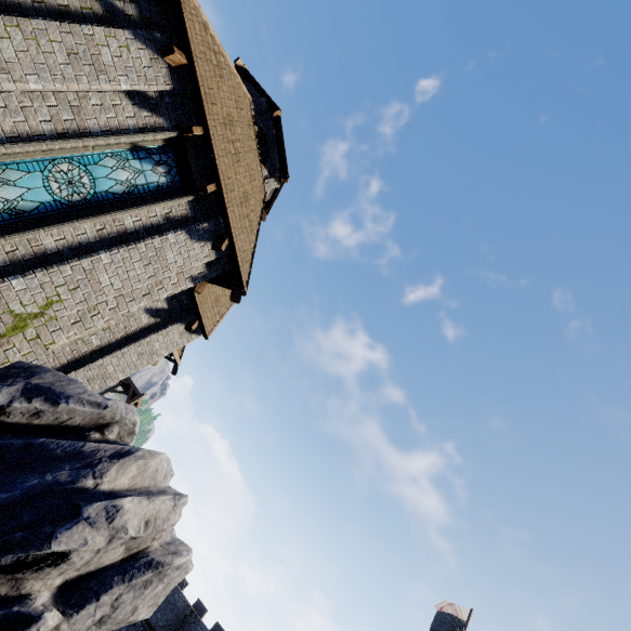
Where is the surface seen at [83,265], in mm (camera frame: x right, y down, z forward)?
(-4629, -1008, 6956)

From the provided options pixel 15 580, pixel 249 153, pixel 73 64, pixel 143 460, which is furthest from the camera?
pixel 249 153

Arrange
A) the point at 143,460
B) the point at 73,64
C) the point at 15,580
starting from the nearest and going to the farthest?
1. the point at 15,580
2. the point at 73,64
3. the point at 143,460

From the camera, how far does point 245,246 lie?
9.95 m

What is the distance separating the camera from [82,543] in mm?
5682

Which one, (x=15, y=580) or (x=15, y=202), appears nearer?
(x=15, y=580)

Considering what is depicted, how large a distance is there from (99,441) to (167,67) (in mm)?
7932

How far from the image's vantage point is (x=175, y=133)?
7.75 metres

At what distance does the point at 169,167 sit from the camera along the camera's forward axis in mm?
8110

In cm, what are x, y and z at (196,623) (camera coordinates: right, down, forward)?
(-926, 2374, 2745)

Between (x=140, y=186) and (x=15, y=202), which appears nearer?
(x=15, y=202)

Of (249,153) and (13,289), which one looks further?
(249,153)

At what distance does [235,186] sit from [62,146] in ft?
12.8

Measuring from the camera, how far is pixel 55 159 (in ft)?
21.4

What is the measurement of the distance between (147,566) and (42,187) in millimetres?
7519

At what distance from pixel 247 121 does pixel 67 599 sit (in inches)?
465

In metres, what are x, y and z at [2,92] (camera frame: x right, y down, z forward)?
(-5.13, -3.66, 5.67)

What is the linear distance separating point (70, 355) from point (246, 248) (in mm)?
5871

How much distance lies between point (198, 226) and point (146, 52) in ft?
11.6

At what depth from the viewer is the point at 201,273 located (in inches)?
363

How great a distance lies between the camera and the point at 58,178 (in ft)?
21.8

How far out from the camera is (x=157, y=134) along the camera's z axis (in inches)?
294

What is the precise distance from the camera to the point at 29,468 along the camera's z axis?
6138 mm
